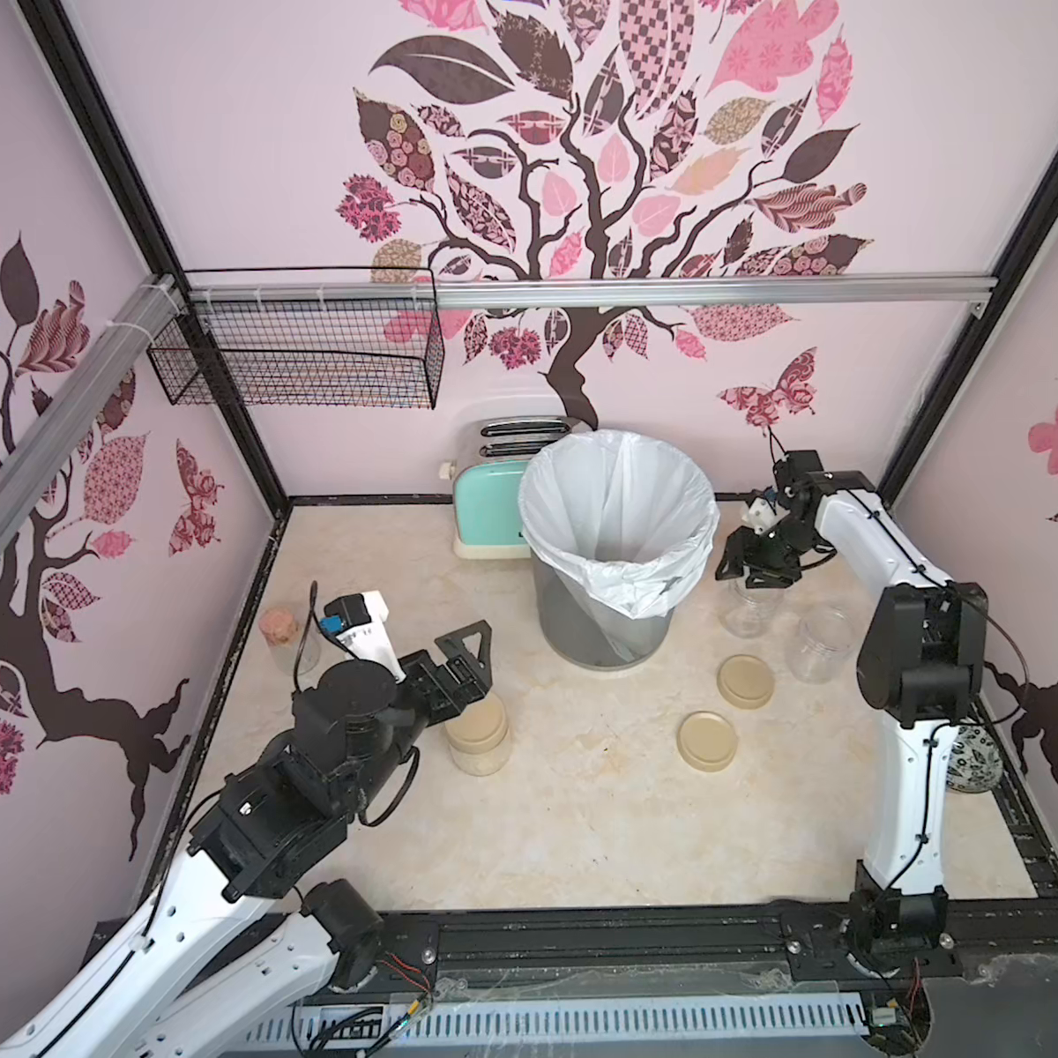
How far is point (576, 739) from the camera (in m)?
0.93
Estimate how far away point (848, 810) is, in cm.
85.8
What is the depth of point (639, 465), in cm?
94.6
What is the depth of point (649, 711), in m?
0.96
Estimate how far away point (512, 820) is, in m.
0.86
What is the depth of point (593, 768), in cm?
90.6
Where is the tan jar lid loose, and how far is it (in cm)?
(745, 681), 98.3 cm
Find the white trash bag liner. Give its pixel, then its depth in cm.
(634, 519), 98.9 cm
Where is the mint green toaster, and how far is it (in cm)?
(486, 470), 102.2 cm
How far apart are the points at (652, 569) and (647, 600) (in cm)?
5.0
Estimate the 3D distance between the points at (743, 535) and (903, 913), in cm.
48.6
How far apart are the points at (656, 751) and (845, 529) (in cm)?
41.5
